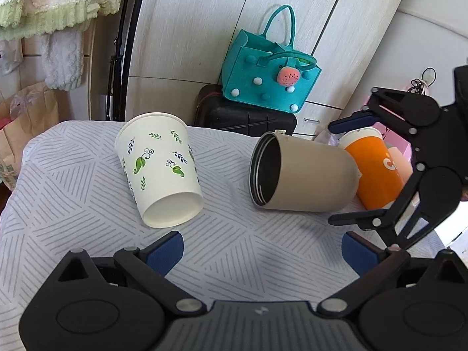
Does the right side of the frame lie nearer to the leaf-print paper cup at (159, 167) than the left side does?
Answer: no
If this photo were rotated a quarter turn clockwise, would the leaf-print paper cup at (159, 167) end up above or below the tan cup at (303, 173)?
Answer: above
Which direction would be a mistaken instruction for sliding from the worktop at (75, 183) over to the tan cup at (303, 173) in this image, right or left?
Answer: left
If the orange cup at (376, 167) slid into the worktop at (75, 183), which way would the worktop at (75, 183) get knocked from the camera's view, left or right?
Answer: left
Is it false that the orange cup at (376, 167) sits left of the photo's centre?
Answer: yes
